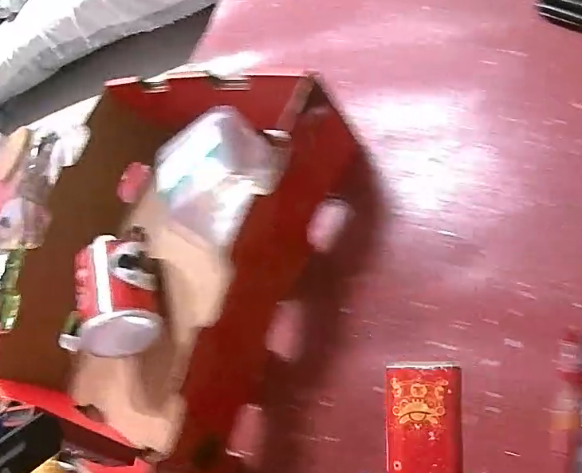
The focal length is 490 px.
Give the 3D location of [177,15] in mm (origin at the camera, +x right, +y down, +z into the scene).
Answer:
(-380, -684, 1385)

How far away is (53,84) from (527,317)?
237.0 cm

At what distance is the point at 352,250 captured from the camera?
13.10 inches

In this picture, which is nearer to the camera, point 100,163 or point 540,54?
point 540,54

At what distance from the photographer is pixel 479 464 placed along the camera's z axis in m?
0.238

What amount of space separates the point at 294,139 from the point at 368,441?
0.187m

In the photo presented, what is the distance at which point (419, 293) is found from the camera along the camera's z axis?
0.297 meters

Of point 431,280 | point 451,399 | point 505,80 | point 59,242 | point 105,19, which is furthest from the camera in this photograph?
point 105,19

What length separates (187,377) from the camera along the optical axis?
257mm

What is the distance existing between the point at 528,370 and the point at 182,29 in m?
1.633

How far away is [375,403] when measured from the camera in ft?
0.931

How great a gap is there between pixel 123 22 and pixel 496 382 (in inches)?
62.91

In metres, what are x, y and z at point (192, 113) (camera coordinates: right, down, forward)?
(-0.090, -0.110, 0.422)

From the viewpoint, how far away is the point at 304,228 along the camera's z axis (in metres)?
0.329

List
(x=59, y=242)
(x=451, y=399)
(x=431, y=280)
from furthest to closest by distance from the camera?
1. (x=59, y=242)
2. (x=431, y=280)
3. (x=451, y=399)

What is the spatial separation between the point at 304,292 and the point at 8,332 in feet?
0.923

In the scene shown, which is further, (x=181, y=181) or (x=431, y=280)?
(x=181, y=181)

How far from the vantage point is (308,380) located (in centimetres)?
31.2

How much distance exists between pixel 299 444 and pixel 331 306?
93 mm

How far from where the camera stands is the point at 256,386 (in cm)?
32.3

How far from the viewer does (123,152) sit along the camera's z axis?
0.468 meters

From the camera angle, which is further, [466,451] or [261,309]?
[261,309]

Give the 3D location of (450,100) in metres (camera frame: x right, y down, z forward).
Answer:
(0.110, -0.104, 0.343)
